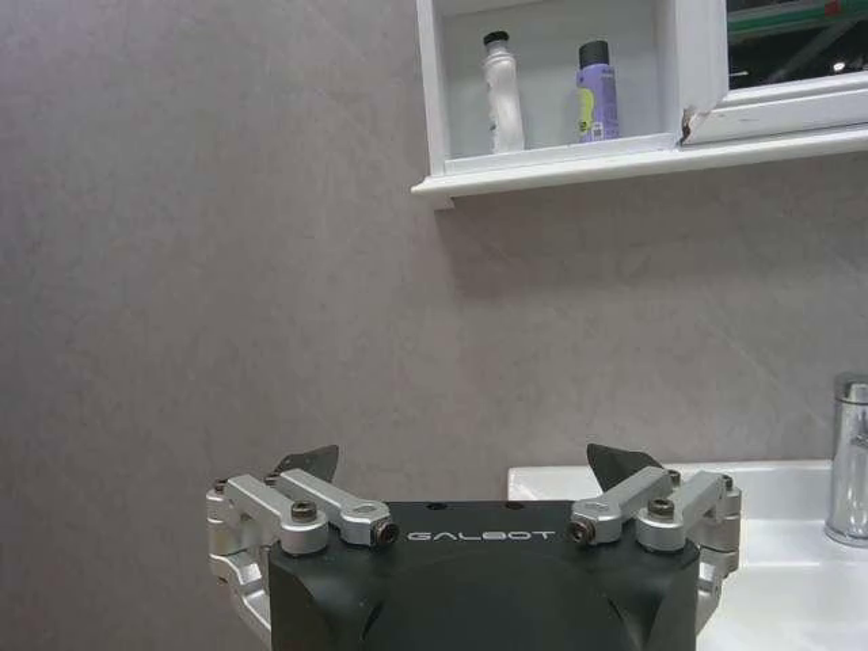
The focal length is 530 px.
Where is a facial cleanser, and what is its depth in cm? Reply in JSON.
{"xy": [505, 94], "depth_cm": 62.6}
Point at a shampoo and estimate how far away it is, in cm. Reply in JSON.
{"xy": [596, 91], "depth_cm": 61.0}
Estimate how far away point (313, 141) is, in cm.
75.4
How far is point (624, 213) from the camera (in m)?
0.685
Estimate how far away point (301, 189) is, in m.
0.764
